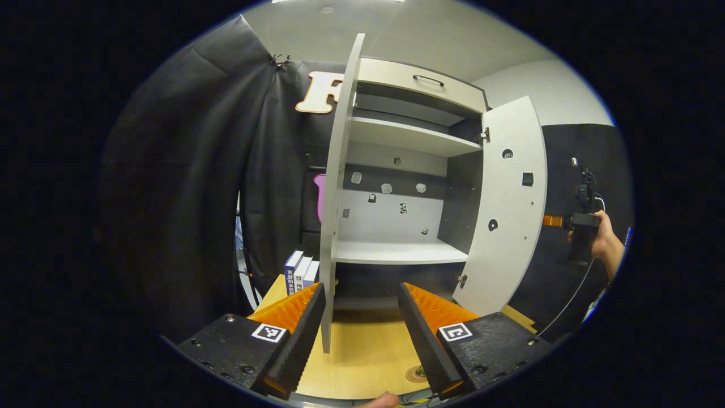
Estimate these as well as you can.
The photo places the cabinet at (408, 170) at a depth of 757 millimeters.
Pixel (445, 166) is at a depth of 775 millimeters.
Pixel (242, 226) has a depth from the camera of 699 millimeters.
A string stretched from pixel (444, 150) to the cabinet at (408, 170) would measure 188 millimeters.
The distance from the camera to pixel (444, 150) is 650 millimeters.
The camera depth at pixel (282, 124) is 694 millimeters.
